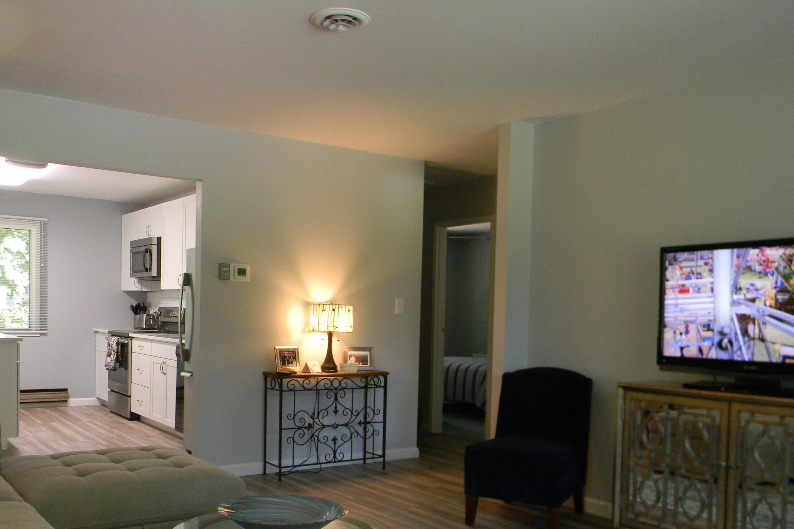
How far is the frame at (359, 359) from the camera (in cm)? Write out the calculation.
Opposite edges: (344, 358), (373, 358)
True span: about 21.8 cm
Span in pixels = 373 - 344 = 29 px
Focal length: about 770 px
Distance = focal length * true span / span in pixels = 770 * 21.8 / 29 = 578.8 cm
